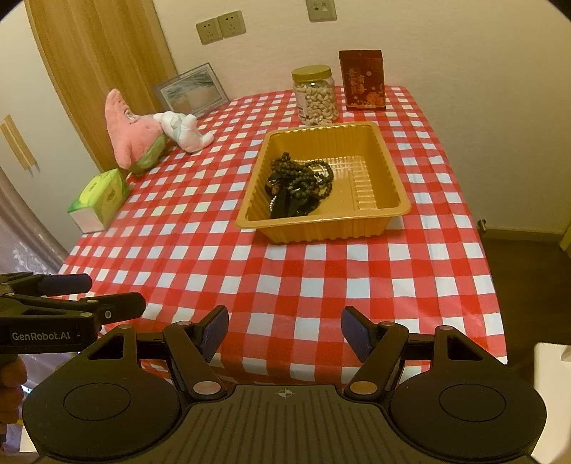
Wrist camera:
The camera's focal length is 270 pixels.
Operator: Compute the norm of the vector from the red box at pixel x=363, y=79 to the pink plush toy at pixel x=131, y=131.
A) 13.8 centimeters
B) 22.4 centimeters
C) 58.9 centimeters
D) 36.3 centimeters
Robot: C
Operator: Would the golden plastic tray at pixel x=384, y=157 be more than 70 centimeters from the camera in this shot?
A) Yes
B) No
Robot: B
Operator: Tell me whether the green tissue box at pixel x=100, y=199 is closer to the camera than the pink plush toy at pixel x=131, y=131.
A) Yes
B) No
Robot: A
